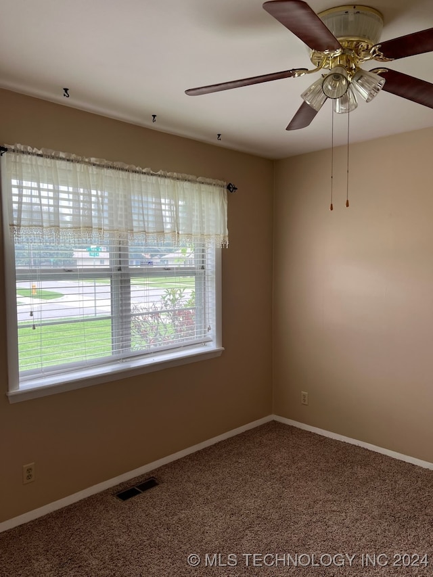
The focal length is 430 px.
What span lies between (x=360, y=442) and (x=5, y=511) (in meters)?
2.61

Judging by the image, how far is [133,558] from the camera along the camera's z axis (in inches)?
86.5

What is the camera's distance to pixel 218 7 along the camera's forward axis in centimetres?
160

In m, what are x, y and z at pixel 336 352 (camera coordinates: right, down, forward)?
(1.02, 0.54, 3.65)

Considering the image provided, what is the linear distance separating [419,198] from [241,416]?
90.4 inches

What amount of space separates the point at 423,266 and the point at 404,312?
0.37 meters

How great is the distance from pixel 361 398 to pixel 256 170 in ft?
7.07

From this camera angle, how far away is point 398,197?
322 centimetres

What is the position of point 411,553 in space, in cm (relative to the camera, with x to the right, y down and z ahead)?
(101, 137, 223)

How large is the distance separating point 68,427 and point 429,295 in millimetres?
2611

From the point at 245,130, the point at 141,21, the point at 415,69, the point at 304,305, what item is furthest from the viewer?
the point at 304,305

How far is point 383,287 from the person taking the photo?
333cm

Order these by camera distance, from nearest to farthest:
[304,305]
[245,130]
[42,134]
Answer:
[42,134]
[245,130]
[304,305]

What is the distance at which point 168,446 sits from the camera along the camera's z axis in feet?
10.7

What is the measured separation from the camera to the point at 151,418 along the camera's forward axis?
10.3ft

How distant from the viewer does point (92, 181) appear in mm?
2689

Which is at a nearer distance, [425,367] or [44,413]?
[44,413]

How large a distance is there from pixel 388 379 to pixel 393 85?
2.31m

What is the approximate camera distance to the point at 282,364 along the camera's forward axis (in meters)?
4.07

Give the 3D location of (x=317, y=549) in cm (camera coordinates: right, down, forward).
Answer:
(53, 137, 226)

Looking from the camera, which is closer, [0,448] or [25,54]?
[25,54]

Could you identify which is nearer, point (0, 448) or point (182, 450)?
point (0, 448)

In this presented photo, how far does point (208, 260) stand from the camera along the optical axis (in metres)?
3.56
